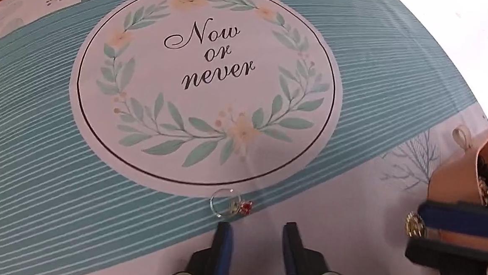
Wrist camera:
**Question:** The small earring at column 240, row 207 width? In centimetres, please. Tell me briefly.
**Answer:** 1.9 centimeters or so.

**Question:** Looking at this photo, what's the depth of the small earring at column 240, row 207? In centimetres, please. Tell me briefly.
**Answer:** Maybe 13.7 centimeters.

